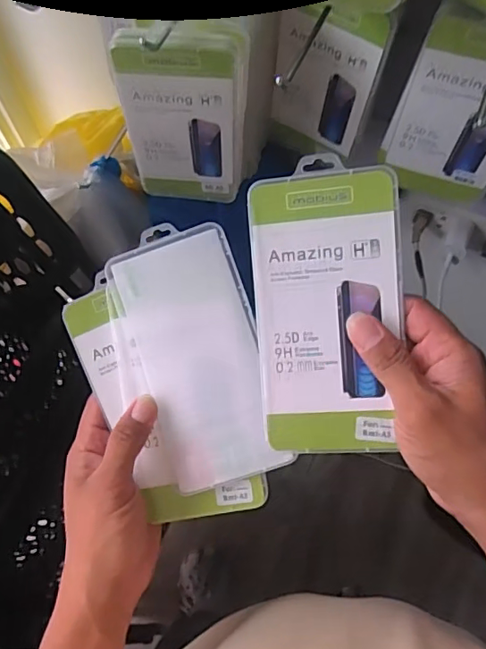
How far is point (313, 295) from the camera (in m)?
0.327
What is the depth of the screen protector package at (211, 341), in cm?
37.1
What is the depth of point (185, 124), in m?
0.409
